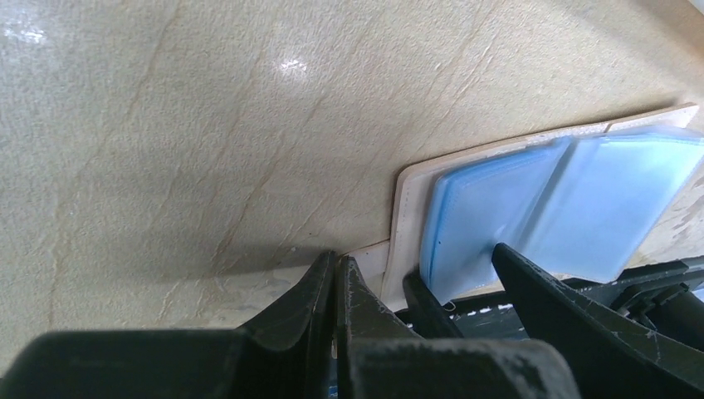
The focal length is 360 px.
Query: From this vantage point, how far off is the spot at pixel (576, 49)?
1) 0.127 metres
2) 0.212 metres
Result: 1) 0.127 metres
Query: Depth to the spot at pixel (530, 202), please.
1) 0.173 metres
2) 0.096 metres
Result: 1) 0.173 metres
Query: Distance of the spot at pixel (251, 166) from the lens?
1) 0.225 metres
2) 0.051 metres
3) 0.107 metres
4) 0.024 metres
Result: 3) 0.107 metres
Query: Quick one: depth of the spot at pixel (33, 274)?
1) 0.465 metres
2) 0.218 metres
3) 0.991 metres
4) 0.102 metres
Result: 4) 0.102 metres
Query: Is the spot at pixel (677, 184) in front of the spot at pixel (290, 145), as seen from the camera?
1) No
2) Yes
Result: 1) No
